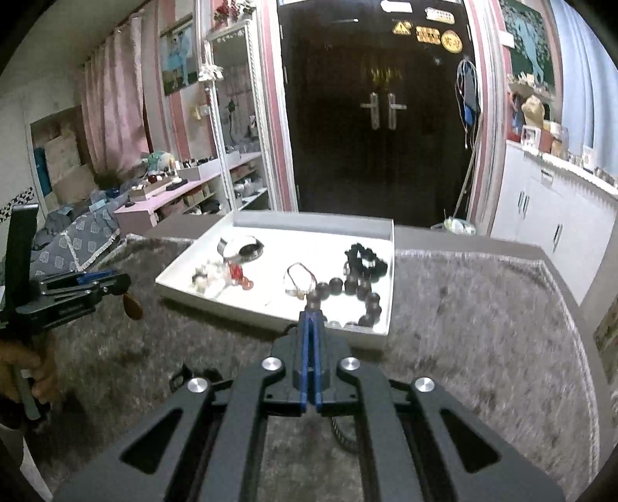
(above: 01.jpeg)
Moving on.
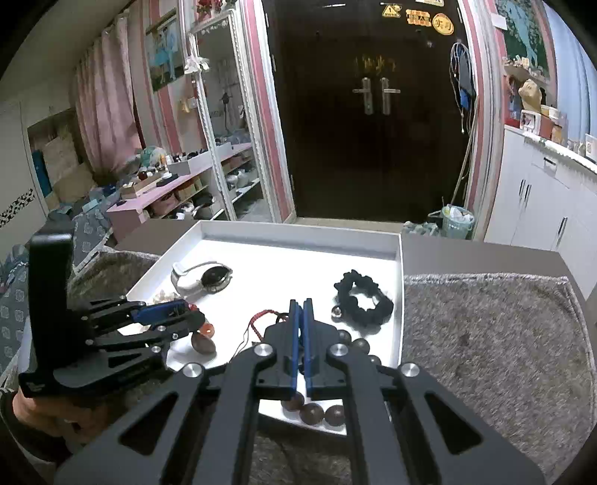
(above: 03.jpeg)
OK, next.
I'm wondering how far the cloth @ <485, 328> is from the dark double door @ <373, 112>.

1.57 meters

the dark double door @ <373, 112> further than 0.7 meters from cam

yes

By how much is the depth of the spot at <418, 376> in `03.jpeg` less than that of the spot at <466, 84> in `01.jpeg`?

1.04 meters

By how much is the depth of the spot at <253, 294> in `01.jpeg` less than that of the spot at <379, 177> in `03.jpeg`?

1.29 meters

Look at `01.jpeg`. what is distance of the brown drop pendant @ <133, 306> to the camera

0.22 meters

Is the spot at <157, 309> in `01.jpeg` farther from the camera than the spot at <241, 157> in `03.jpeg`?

no

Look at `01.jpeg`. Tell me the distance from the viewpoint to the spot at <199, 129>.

1.57 meters

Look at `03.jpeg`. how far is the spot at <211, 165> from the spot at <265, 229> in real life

1.46 meters

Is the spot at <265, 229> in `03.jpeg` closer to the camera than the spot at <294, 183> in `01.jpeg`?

yes

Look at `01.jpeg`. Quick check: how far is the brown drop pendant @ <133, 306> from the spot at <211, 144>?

1.75 meters

